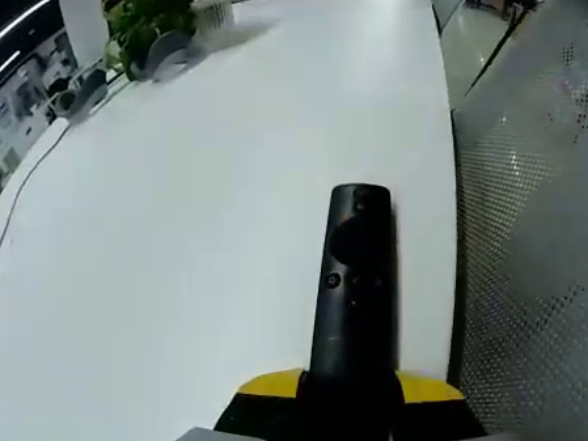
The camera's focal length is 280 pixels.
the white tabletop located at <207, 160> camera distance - 24 cm.
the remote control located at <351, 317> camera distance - 11 cm.
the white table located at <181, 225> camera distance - 20 cm.
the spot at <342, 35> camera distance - 41 cm.
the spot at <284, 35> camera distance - 46 cm.
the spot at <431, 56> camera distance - 32 cm.
